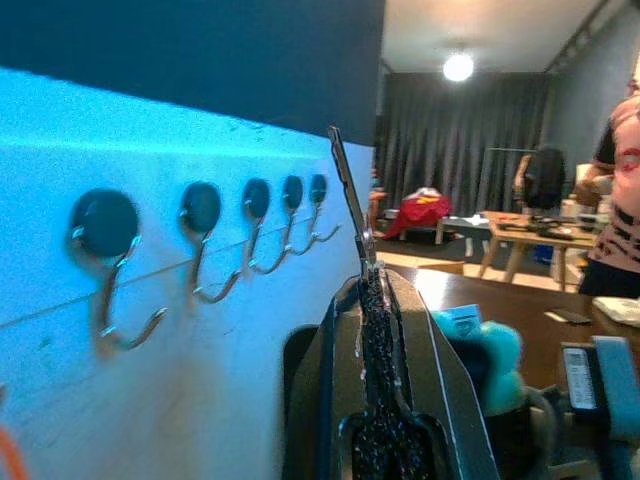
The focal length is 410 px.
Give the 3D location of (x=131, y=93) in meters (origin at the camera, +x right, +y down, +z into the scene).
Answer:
(-0.057, -0.043, 0.121)

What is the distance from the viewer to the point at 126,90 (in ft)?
0.39

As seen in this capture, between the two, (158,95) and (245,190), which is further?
(245,190)

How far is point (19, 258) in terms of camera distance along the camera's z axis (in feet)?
0.30

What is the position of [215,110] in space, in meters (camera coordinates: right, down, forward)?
(-0.042, -0.051, 0.161)

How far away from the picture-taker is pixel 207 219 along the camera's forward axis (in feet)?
0.50

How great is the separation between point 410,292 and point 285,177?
5.56 inches

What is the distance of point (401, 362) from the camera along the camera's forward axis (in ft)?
0.24

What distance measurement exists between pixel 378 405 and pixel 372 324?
0.02 meters

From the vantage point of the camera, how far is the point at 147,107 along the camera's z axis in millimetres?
126

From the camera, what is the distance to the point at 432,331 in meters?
0.08

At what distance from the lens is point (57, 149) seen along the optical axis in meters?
0.10

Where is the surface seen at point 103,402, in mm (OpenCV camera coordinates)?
(-61, 46, 114)

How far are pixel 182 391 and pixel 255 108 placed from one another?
12.5cm

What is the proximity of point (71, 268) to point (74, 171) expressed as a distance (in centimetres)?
2.4

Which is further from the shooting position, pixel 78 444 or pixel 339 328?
pixel 78 444

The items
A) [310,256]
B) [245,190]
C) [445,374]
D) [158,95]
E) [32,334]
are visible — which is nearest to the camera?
[445,374]

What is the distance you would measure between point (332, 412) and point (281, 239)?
15.5cm

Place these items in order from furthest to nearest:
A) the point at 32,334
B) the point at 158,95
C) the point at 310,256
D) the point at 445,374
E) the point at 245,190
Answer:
1. the point at 310,256
2. the point at 245,190
3. the point at 158,95
4. the point at 32,334
5. the point at 445,374

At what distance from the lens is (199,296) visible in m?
0.15

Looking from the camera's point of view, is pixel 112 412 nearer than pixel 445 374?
No

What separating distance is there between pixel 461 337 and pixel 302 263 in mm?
101

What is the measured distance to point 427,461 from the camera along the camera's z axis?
0.06 metres
